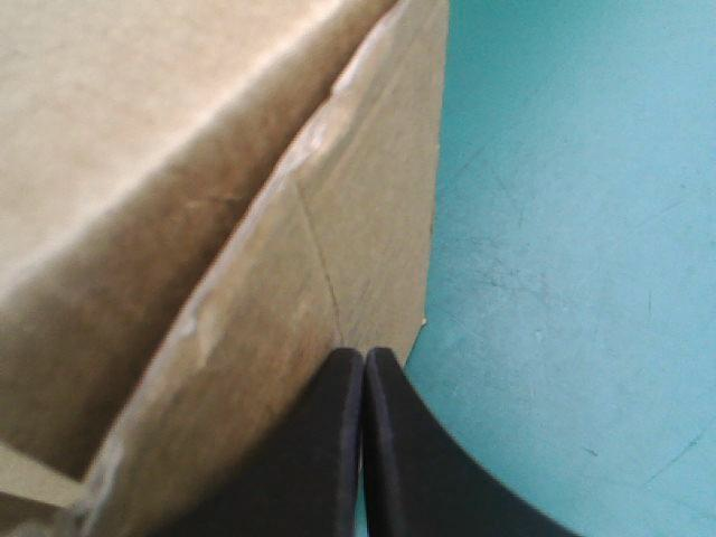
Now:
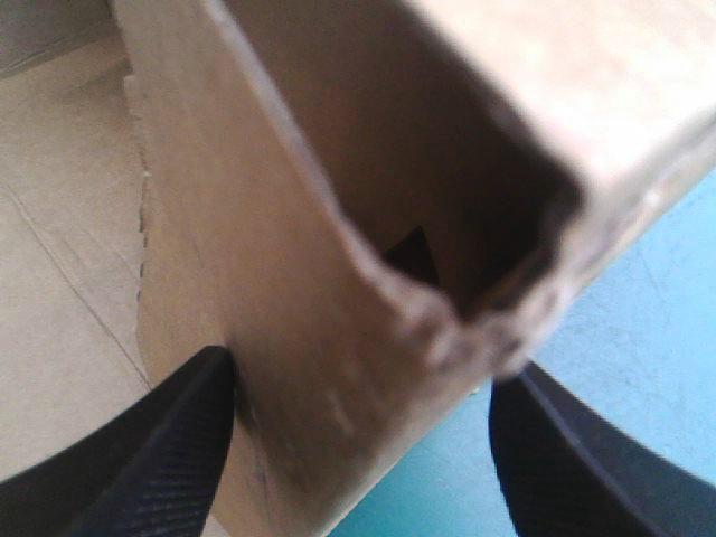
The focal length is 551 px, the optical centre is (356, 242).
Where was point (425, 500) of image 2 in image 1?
hidden
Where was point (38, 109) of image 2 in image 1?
out of view
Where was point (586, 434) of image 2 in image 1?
on the gripper
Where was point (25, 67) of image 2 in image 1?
out of view
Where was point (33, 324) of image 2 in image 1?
out of view
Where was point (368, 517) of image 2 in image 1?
hidden
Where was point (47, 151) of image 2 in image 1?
out of view
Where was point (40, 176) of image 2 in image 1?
out of view
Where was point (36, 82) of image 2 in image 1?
out of view
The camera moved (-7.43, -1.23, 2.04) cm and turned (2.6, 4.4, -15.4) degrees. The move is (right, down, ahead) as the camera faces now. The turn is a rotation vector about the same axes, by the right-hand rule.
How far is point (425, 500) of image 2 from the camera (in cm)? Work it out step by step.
Match in image 1: hidden, so can't triangulate
Depth ≈ 21.1 cm
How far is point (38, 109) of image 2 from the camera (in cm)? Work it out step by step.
Match in image 1: out of view, so can't triangulate
Depth ≈ 28.0 cm
